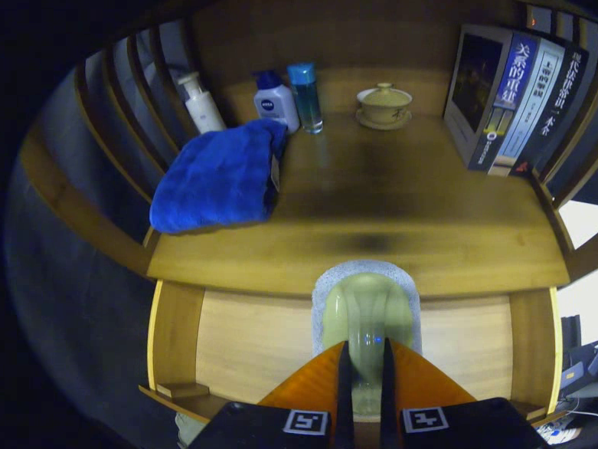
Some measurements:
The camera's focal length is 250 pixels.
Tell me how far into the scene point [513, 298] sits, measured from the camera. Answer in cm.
24.0 cm
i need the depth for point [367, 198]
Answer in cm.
27.3 cm
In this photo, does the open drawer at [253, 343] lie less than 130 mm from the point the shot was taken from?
Nope
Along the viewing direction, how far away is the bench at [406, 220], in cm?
24.4 cm
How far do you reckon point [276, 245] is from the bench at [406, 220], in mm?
140 mm
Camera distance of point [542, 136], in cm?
17.0 cm
